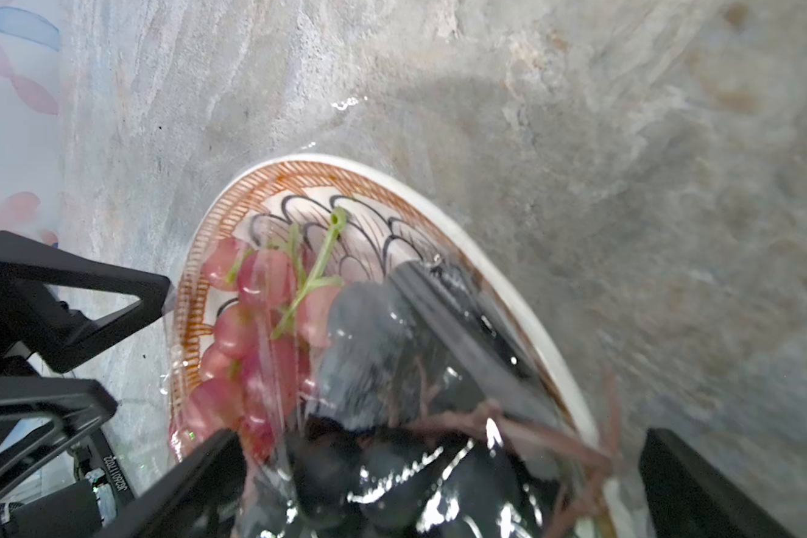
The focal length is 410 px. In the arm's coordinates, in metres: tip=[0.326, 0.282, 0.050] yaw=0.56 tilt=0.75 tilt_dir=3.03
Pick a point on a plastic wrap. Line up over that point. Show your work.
Plastic wrap: at (424, 472)
Going straight down, the gripper lands at: (453, 450)
Gap right in the picture ≈ -0.004 m
Gap up in the picture ≈ -0.004 m
Picture right, in the arm's axes = (cos(yaw), sin(yaw)) = (cos(0.56), sin(0.56)) = (0.847, 0.531)
Picture up, in the arm's axes = (-sin(yaw), cos(yaw)) = (-0.531, 0.847)
Move = gap right × picture right + gap up × picture up = -0.004 × (0.847, 0.531) + (-0.004) × (-0.531, 0.847) = (-0.001, -0.006) m
New position = tip + move = (0.326, 0.282) + (-0.001, -0.006) = (0.325, 0.276) m
Distance to move = √((-0.001)² + (-0.006)²) = 0.006 m
Already lined up (within 0.02 m)? 0.006 < 0.02, so yes
